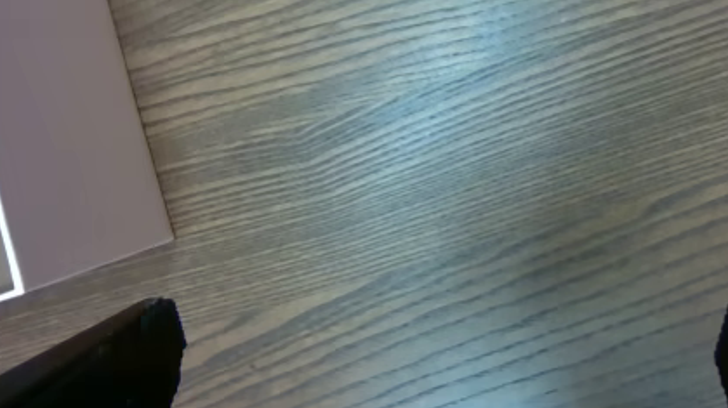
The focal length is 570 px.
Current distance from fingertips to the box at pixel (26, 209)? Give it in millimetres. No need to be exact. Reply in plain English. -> The box sits 213mm from the gripper's fingertips.
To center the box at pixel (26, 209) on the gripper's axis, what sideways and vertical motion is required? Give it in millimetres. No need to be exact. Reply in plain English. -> Move 169mm left and 54mm down.
